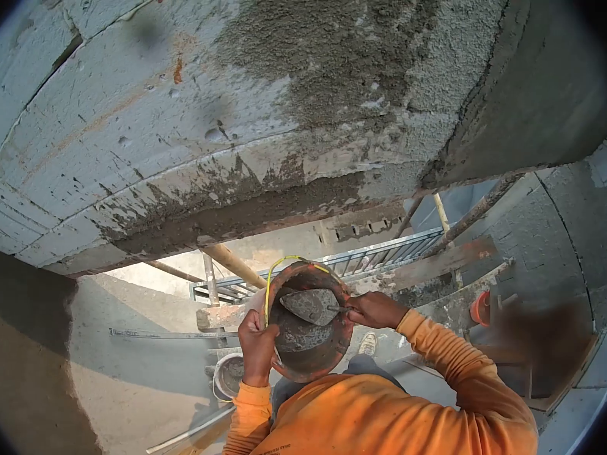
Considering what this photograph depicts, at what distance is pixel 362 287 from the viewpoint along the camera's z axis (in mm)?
1599

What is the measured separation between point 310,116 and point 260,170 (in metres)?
0.107

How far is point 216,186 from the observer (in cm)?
32.0

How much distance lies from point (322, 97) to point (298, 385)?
26.52 inches

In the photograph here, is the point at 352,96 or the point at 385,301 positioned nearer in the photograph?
the point at 352,96

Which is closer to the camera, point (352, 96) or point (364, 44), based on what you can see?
point (364, 44)

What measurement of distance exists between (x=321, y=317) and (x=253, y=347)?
0.745ft

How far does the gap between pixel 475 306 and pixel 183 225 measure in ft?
5.727

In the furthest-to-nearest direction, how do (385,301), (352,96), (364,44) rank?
(385,301), (352,96), (364,44)

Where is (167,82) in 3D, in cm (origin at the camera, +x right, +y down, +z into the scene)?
(-12.3, -13.3, 15.5)

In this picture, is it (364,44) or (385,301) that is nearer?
(364,44)

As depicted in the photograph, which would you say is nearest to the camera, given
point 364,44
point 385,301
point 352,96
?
point 364,44

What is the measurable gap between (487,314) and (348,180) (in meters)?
1.627

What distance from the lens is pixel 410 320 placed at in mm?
430

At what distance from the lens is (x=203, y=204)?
1.151ft

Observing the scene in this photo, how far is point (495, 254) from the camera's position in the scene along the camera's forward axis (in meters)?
1.545

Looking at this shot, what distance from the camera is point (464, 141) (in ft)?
1.012

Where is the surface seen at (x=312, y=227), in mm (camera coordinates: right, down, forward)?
(294, 0, 7684)

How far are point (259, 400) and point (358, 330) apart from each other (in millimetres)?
1173

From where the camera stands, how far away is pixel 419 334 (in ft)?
1.301

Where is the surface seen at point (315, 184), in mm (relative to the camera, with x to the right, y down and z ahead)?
(20, -71, 381)

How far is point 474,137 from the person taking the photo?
0.984 feet

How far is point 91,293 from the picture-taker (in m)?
0.649
